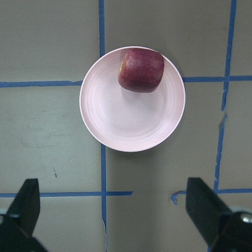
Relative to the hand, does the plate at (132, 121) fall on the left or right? Pretty sure it's right.
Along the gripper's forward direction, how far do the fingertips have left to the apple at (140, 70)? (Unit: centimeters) The apple at (140, 70): 25.7 centimeters.
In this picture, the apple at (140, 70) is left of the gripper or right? From what I can see, right.
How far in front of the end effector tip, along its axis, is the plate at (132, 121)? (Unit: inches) 13.1 inches in the pointing direction.
